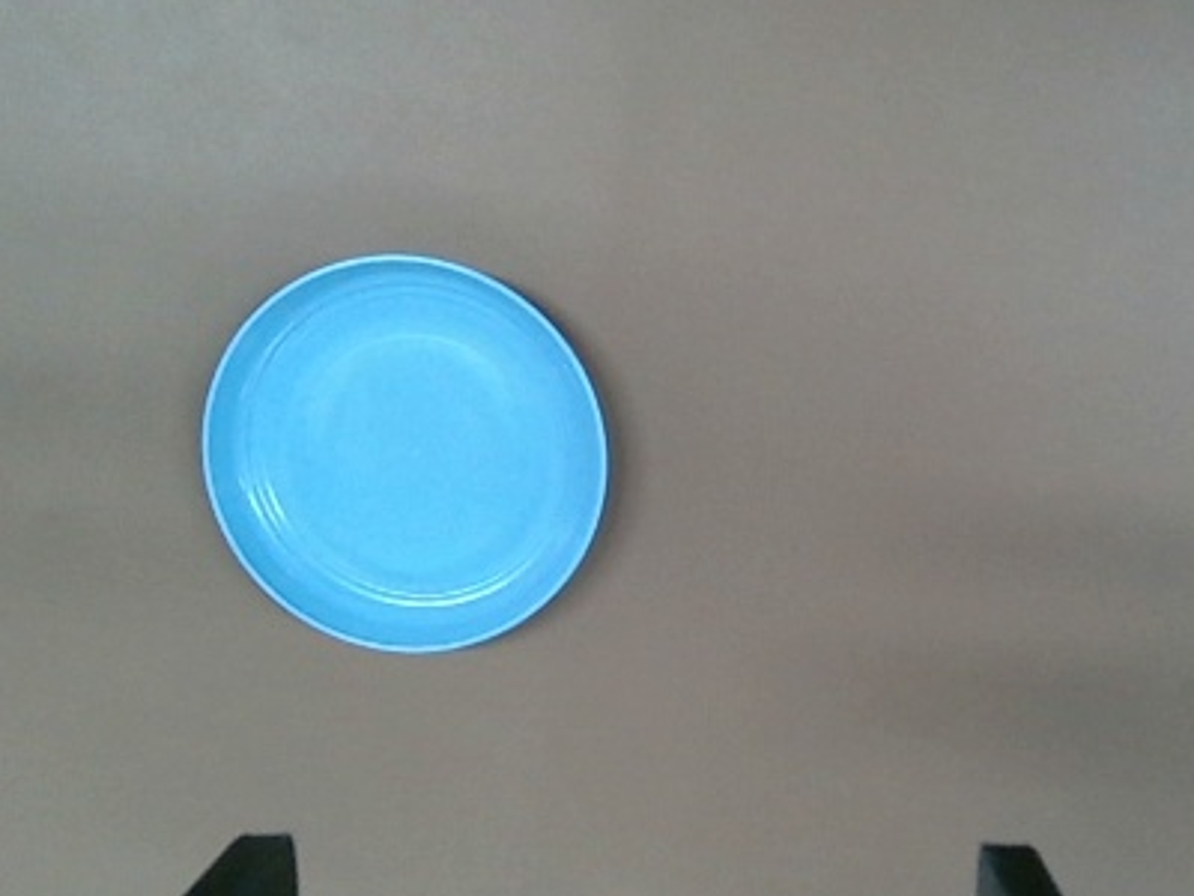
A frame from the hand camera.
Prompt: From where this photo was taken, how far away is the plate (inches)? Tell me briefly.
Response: Around 22.8 inches.

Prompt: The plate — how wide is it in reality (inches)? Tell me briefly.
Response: It measures about 7.8 inches.

